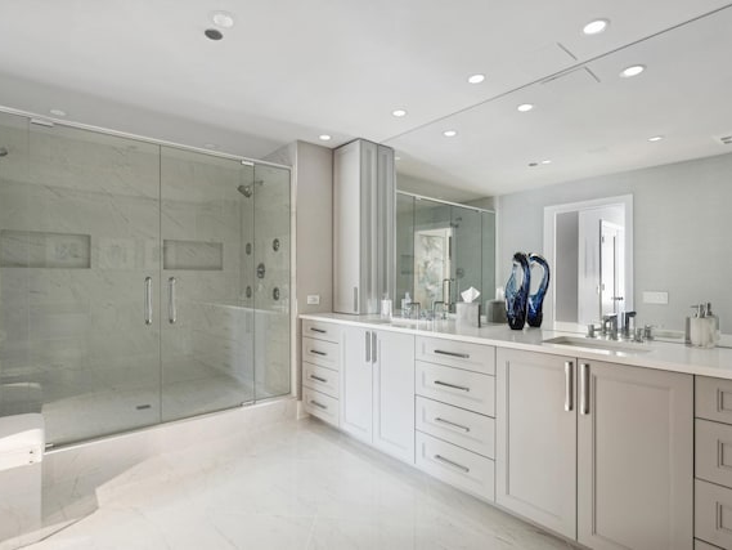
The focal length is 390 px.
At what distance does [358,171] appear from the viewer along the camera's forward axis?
3.39 meters

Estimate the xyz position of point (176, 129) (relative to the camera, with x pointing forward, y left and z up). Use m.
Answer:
(3.14, 1.55, 1.19)

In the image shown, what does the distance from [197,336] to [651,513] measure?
311 cm

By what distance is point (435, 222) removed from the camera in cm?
305

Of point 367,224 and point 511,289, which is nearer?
point 511,289

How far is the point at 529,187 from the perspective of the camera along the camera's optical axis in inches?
93.2

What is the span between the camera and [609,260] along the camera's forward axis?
2008 millimetres

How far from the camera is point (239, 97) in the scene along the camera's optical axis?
2580mm

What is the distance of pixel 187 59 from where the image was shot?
213 centimetres

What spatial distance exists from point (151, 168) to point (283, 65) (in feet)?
4.75

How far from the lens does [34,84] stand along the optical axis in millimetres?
2373

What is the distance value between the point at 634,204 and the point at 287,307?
2.61m

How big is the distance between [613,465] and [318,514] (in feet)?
4.58

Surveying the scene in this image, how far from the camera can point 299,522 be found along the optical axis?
194cm

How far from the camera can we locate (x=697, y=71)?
6.15ft

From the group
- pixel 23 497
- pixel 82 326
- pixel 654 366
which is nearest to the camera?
pixel 654 366

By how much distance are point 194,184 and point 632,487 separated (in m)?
3.35

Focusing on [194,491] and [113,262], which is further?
[113,262]

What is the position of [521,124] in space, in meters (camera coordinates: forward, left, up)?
(2.53, -1.00, 0.97)

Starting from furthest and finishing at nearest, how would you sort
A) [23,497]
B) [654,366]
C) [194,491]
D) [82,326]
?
1. [82,326]
2. [194,491]
3. [23,497]
4. [654,366]

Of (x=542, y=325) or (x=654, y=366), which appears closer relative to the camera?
(x=654, y=366)

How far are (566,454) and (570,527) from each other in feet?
1.02

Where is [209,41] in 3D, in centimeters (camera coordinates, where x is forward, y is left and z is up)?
(198, 81, 120)
